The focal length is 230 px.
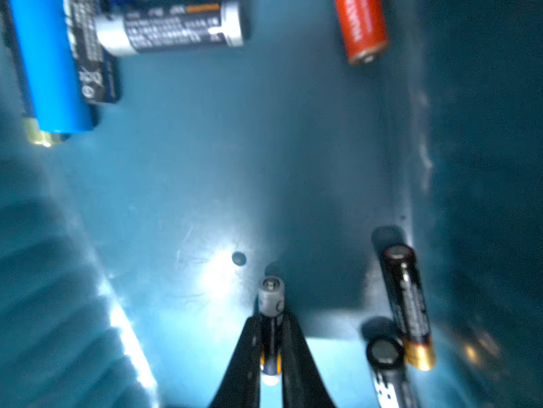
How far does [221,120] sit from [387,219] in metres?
0.064

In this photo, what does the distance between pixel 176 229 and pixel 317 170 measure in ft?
0.186

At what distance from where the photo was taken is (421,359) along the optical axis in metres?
0.092

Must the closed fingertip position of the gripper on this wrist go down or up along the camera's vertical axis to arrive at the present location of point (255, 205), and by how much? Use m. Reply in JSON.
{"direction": "up", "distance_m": 0.049}

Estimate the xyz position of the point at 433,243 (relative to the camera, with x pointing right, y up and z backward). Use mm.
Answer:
(54, -12, -80)

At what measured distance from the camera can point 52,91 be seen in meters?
0.062

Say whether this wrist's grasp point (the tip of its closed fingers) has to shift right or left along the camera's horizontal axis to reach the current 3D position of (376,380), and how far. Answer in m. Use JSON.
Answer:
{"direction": "right", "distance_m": 0.043}

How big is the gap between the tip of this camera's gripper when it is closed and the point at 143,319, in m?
0.060

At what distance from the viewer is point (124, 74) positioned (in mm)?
72

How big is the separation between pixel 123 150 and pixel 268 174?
5.4 centimetres

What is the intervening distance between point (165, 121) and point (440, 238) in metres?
0.099

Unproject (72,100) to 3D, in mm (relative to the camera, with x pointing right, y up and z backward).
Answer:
(-60, 29, -65)

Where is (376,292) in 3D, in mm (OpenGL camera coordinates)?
(39, -31, -88)

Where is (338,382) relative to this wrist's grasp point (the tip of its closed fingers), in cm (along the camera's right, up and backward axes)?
(2.9, -2.3, -0.7)

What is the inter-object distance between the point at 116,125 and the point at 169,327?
8.3 cm

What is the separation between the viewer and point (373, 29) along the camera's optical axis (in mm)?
61

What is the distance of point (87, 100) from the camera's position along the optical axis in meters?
0.068

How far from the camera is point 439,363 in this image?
3.69 inches

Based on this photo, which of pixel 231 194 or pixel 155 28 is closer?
pixel 155 28

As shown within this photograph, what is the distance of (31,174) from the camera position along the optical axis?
0.261 feet

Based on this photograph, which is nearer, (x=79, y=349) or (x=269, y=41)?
(x=269, y=41)

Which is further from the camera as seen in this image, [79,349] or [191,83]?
[79,349]

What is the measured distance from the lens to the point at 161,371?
11.2cm

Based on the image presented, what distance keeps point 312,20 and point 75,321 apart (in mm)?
134

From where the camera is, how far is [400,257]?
82 mm
